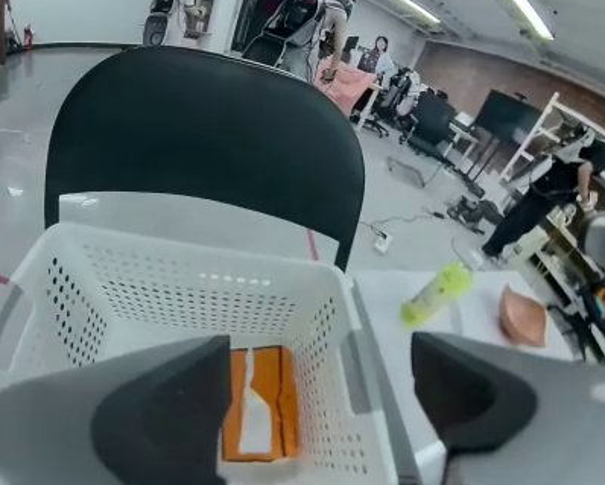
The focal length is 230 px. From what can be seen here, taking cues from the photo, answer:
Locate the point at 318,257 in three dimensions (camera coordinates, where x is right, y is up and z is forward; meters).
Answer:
(0.081, -0.078, 1.162)

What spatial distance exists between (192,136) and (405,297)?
559mm

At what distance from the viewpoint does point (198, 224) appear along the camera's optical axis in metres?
1.081

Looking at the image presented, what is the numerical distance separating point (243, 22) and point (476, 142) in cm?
584.3

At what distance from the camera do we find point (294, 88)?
0.821 ft

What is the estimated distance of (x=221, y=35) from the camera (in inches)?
120.01

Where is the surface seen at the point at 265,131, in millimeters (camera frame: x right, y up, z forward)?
(-48, 137, 263)

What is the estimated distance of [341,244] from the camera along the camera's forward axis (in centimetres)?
33.5

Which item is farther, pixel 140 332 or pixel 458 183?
pixel 458 183

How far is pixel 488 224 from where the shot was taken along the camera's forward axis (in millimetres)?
2414

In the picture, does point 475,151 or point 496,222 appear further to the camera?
point 475,151

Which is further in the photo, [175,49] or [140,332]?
[140,332]

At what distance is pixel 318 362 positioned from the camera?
0.286 metres

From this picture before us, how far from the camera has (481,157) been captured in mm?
3211

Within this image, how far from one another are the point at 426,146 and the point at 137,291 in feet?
8.867

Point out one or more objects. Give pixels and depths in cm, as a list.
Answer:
- orange package (259, 406): 33.3 cm
- white perforated basket (195, 253): 24.1 cm

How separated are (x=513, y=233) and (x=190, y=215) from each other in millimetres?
2351

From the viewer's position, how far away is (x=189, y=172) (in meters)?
0.269
